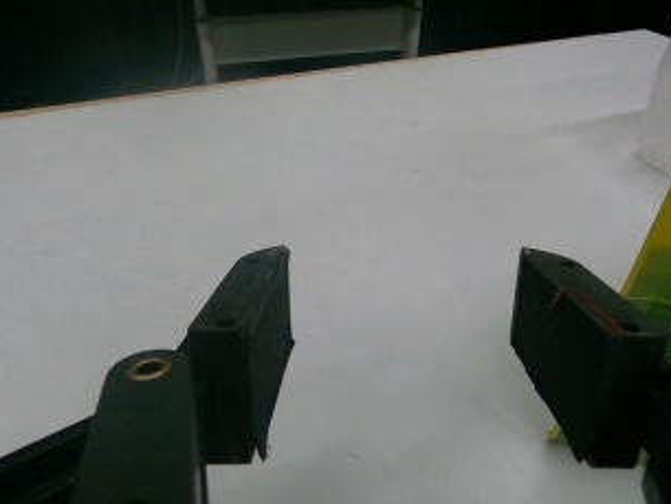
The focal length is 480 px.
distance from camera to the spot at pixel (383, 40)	5.7ft.
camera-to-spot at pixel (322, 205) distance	0.9ft.
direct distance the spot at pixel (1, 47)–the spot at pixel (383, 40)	4.1ft.
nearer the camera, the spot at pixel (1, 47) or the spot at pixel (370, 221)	The spot at pixel (370, 221).
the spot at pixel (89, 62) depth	5.0ft.
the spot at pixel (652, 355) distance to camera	0.2ft.
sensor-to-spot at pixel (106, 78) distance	5.1ft.
